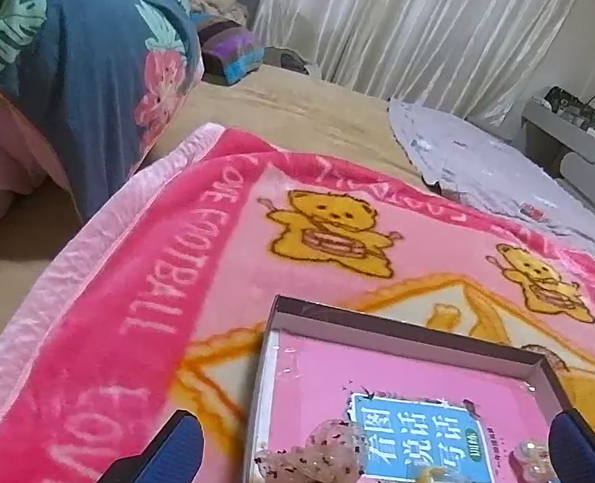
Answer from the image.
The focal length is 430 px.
Q: What distance separates the pink bear blanket at (151, 301) from the camera?
(a) 0.38 metres
(b) 0.63 metres
A: (a) 0.38 metres
Q: Tell me the distance from the viewpoint to the shallow grey box at (297, 314).
(a) 1.14 metres
(b) 0.22 metres
(c) 0.38 metres
(d) 0.66 metres
A: (c) 0.38 metres
Q: Estimate how far from the lens the spot at pixel (519, 202) is.
(a) 1.34 metres
(b) 0.67 metres
(c) 0.95 metres
A: (c) 0.95 metres
Q: Give me the range from the camera to the spot at pixel (269, 31).
(a) 2.47 metres
(b) 1.14 metres
A: (a) 2.47 metres
Q: Tell me the depth offset from the spot at pixel (35, 244) to the spot at pixel (378, 87).
(a) 8.71 metres
(b) 4.38 metres
(c) 2.20 metres
(d) 1.11 metres
A: (c) 2.20 metres
